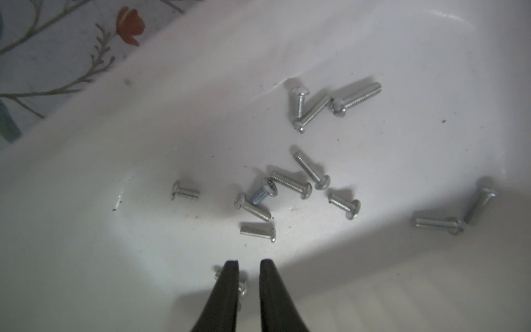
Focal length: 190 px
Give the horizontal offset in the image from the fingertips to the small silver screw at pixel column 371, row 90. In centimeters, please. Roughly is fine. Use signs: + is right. 6
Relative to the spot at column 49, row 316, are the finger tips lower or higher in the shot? higher
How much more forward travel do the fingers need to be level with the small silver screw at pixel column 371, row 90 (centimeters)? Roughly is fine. 3
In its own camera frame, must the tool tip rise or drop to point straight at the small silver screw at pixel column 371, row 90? up
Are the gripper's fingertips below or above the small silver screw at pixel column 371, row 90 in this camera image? below
